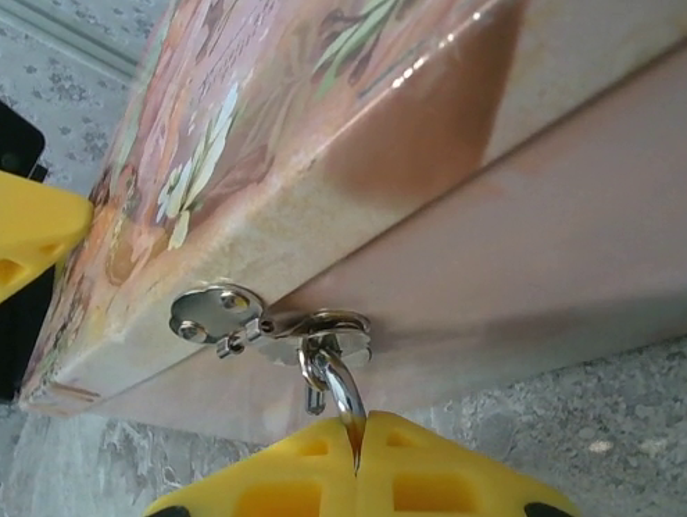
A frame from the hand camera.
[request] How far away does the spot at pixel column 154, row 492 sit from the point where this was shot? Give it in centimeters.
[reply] Depth: 27 centimeters.
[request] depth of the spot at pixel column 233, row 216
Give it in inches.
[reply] About 3 inches.
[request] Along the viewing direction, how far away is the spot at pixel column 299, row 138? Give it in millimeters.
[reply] The depth is 64 millimeters.
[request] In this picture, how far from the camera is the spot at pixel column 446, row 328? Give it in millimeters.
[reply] Roughly 102 millimeters.
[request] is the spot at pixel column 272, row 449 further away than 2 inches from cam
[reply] Yes
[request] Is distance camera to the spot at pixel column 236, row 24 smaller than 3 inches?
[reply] No
